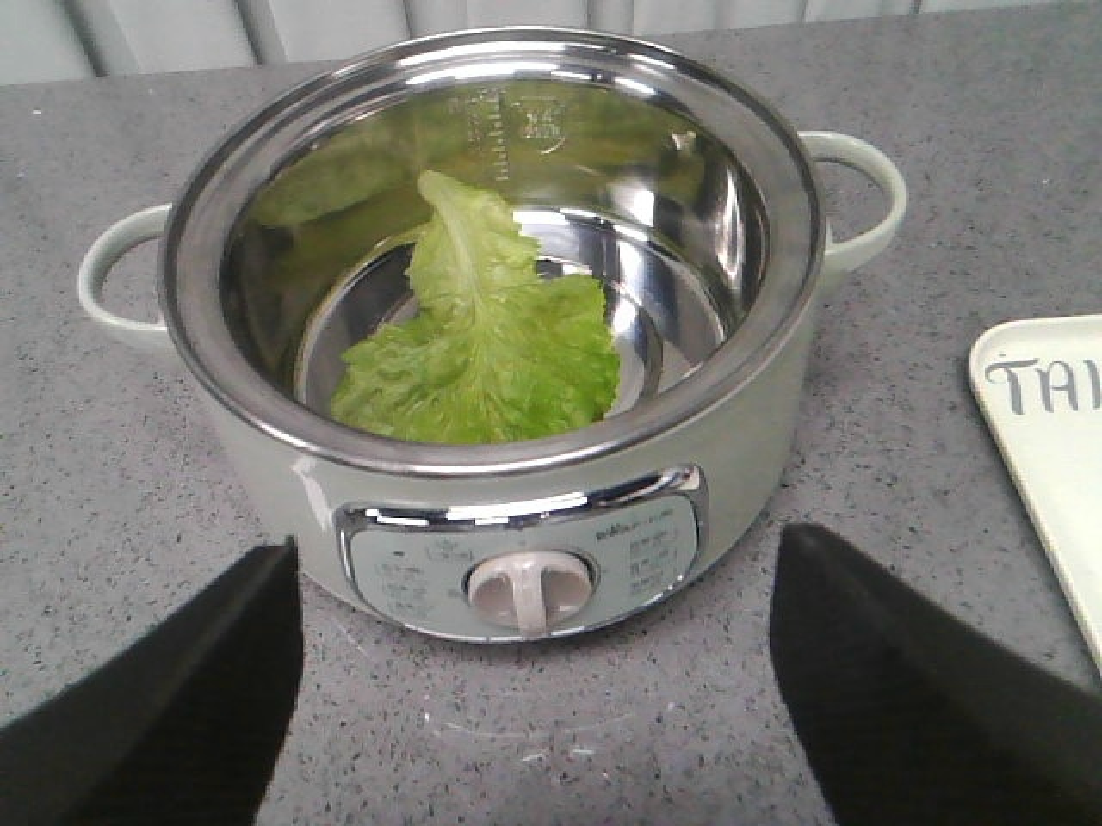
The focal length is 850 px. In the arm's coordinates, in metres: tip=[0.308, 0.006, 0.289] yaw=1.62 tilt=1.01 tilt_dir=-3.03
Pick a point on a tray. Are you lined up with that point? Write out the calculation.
Tray: pixel (1035, 369)
Where the gripper would land if it went straight down: below the picture
Offset right in the picture: about 0.225 m
Offset up in the picture: about 0.193 m
Picture right, in the arm's axes = (cos(yaw), sin(yaw)) = (cos(1.62), sin(1.62)) = (-0.049, 0.999)
Picture up, in the arm's axes = (-sin(yaw), cos(yaw)) = (-0.999, -0.049)
Move = offset right * picture right + offset up * picture up = 0.225 * (-0.049, 0.999) + 0.193 * (-0.999, -0.049) = (-0.204, 0.215) m
Target = tip + move = (0.308, 0.006) + (-0.204, 0.215) = (0.104, 0.221) m
Distance to move = sqrt((-0.204)^2 + 0.215^2) = 0.296 m
Lined up (within 0.02 m)? 0.296 >= 0.02, so no
